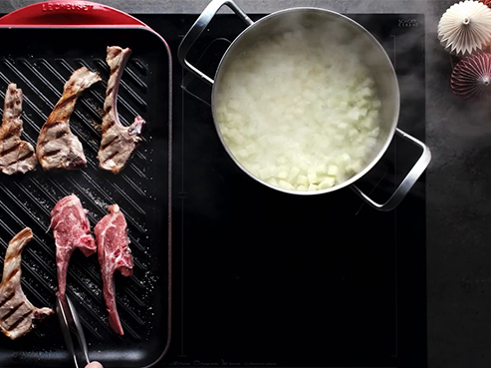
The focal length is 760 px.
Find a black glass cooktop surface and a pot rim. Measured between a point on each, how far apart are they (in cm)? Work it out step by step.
Black glass cooktop surface: pixel (244, 273), depth ≈ 94.3 cm
Pot rim: pixel (372, 43), depth ≈ 86.0 cm
Difference in the image plane ≈ 30.4 cm
Depth difference = 94.3 - 86.0 = 8.3 cm
Distance = √(difference in the image plane² + depth difference²) = √(30.4² + 8.3²) = 31.5 cm
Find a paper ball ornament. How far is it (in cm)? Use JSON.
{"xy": [478, 77], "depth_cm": 90.7}
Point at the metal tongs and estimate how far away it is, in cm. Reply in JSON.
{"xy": [76, 329], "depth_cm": 91.8}
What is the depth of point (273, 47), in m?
0.891
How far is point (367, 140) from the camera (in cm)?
88.8
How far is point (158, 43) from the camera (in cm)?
93.4
